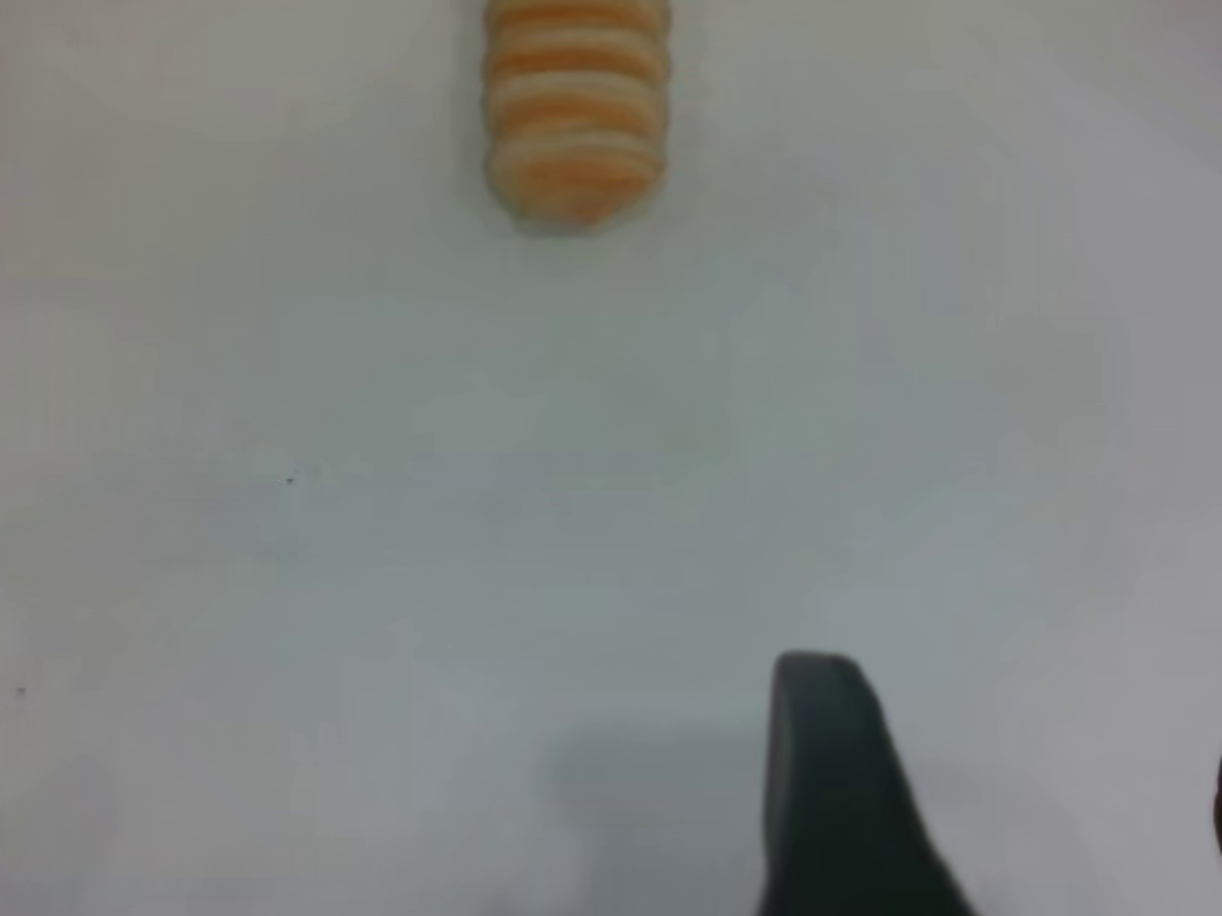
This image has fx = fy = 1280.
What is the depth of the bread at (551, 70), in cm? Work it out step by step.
Real span ≈ 6.4 cm
Endpoints: (484, 70), (670, 70)
Span in pixels = 670 - 484 = 186 px
Depth = focal length × real span / span in pixels = 1280 × 6.4 / 186 = 44.0 cm
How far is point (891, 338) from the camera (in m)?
0.450
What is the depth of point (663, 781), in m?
0.406
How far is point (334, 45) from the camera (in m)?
0.465
